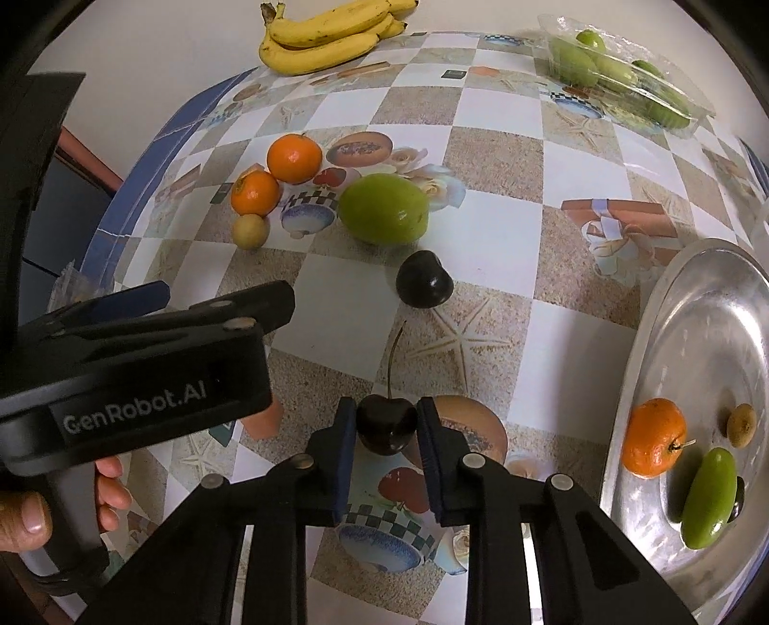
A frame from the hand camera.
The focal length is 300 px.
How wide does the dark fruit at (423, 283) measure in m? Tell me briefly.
The dark fruit at (423, 283) is approximately 0.025 m in width.
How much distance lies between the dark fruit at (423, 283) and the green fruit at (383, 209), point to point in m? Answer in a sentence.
The Euclidean distance from the dark fruit at (423, 283) to the green fruit at (383, 209) measures 0.041 m.
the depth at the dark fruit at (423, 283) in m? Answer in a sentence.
The dark fruit at (423, 283) has a depth from the camera of 0.131 m.
